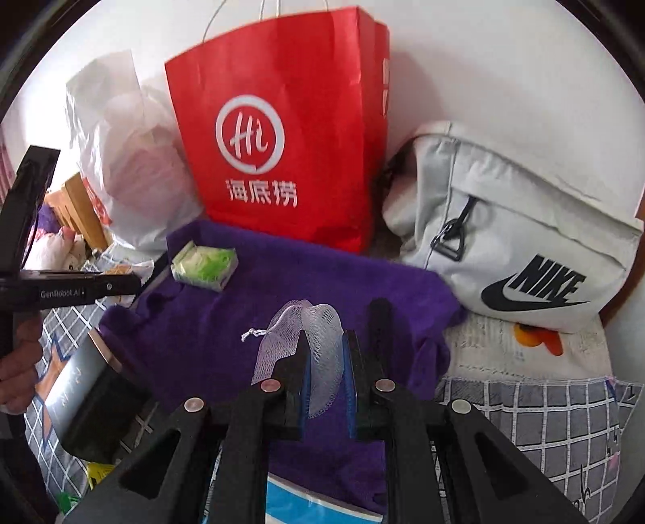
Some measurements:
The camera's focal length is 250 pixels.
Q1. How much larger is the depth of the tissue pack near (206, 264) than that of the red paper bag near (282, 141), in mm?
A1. 63 millimeters.

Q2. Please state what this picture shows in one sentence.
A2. The picture shows a black gripper reaching towards a pale mesh item on a spread-out cloth, with several bags standing behind it.

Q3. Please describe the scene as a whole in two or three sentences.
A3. A cloth is spread over a grid-patterned fabric, with a small green and white packet and a pale mesh item resting on it. Behind it stand a whitish plastic bag, a paper bag with white lettering and a bag bearing a Nike logo, all against a pale wall. The two jaws of a black gripper extend from the bottom of the view, and a person's fingers are visible at the left.

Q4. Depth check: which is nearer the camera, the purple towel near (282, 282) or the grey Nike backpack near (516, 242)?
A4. The grey Nike backpack.

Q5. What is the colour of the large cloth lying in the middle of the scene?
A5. Purple

